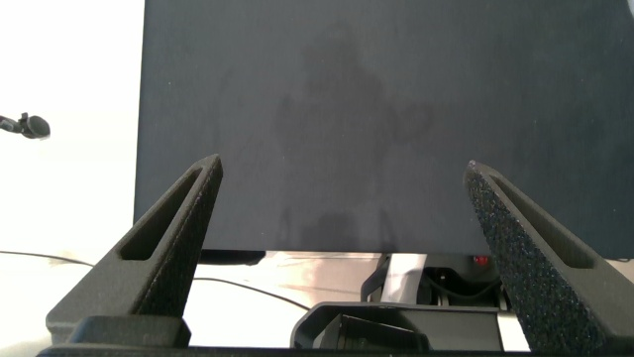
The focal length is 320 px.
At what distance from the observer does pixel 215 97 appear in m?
0.37

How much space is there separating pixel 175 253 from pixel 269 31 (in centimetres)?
34.5

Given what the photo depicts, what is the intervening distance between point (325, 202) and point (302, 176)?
0.04 meters

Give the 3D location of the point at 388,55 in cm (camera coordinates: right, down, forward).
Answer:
(8.1, -13.8, 35.9)

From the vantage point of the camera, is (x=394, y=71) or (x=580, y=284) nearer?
(x=580, y=284)

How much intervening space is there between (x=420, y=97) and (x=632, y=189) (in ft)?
0.78

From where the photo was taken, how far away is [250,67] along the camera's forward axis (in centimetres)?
36.8

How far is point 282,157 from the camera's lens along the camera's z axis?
1.185 ft

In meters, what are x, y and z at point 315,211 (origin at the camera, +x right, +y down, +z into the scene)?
(-0.002, 0.037, 0.356)

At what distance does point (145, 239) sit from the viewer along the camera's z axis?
0.08 metres

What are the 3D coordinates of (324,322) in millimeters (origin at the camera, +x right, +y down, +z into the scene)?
(9, 166, 368)

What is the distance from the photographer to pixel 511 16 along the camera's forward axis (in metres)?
0.35

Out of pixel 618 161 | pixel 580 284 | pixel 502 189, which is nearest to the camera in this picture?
pixel 580 284

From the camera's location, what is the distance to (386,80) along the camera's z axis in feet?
1.17

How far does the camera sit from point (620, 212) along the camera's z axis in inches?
13.04

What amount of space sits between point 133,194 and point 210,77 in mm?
172

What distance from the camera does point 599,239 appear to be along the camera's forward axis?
0.33 m

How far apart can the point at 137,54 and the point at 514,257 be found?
1.526 ft

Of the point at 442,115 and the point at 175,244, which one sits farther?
the point at 442,115

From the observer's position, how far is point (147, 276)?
7.2 centimetres

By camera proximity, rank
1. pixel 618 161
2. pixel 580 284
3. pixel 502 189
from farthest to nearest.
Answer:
pixel 618 161 → pixel 502 189 → pixel 580 284

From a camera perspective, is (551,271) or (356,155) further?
(356,155)

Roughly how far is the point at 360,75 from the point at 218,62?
0.16 metres
